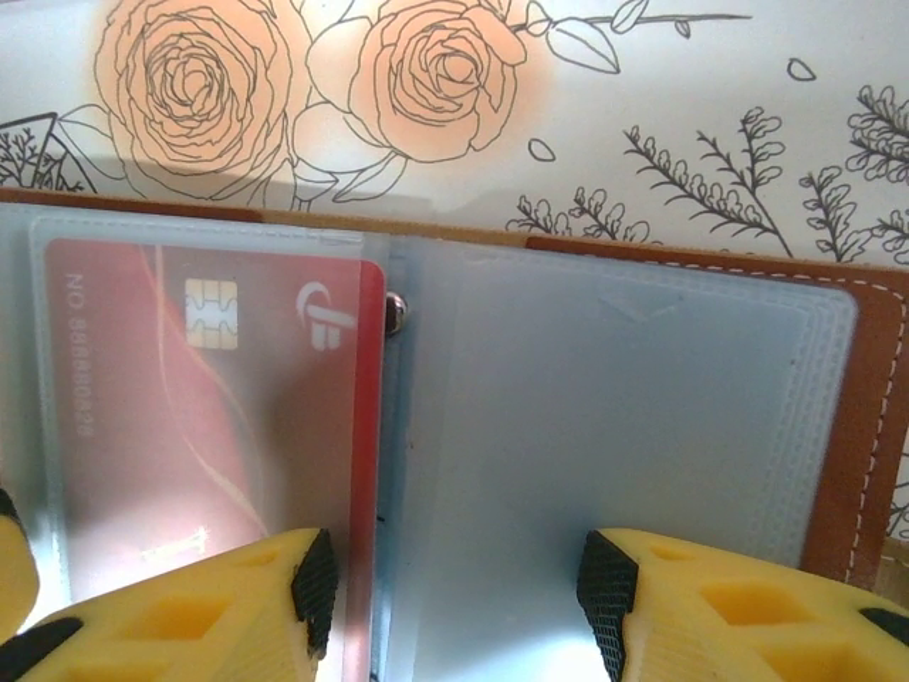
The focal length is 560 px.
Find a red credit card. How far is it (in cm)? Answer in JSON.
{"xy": [216, 372], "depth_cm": 8.9}
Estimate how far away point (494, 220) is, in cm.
8.9
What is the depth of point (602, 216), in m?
0.086
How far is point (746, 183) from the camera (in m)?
0.082
